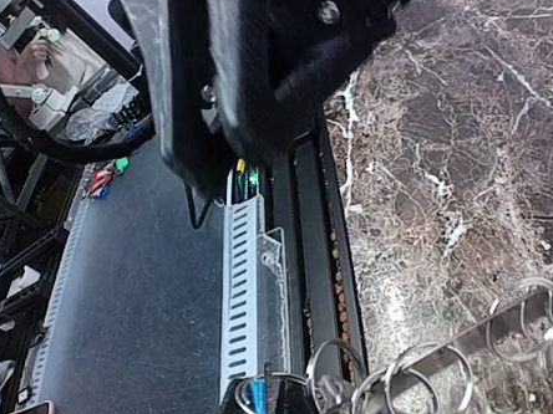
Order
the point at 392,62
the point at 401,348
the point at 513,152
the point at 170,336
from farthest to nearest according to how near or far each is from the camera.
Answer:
1. the point at 392,62
2. the point at 170,336
3. the point at 513,152
4. the point at 401,348

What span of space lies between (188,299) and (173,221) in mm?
122

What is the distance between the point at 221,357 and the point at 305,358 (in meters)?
0.082

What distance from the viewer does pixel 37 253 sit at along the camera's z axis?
69.8 cm

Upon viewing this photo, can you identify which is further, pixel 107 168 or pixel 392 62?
pixel 107 168

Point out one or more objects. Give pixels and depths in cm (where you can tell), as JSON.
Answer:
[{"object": "slotted grey cable rail", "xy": [243, 292]}, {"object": "blue key", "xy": [259, 412], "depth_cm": 7.6}]

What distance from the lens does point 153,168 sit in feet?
2.011

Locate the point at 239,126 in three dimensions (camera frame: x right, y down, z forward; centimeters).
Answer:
(-0.7, -1.6, 8.3)

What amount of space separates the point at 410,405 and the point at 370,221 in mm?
148

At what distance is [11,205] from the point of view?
2.884 meters

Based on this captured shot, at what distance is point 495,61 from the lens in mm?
335

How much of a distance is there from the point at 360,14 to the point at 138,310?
1.334 ft

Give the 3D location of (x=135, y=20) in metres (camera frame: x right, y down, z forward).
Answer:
(-0.044, -0.058, 0.118)

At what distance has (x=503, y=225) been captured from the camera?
0.262 meters

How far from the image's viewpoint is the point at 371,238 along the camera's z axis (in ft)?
1.067

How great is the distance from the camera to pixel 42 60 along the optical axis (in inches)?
43.74

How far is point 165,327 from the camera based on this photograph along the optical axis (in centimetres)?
40.7

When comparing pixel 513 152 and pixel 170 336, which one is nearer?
pixel 513 152
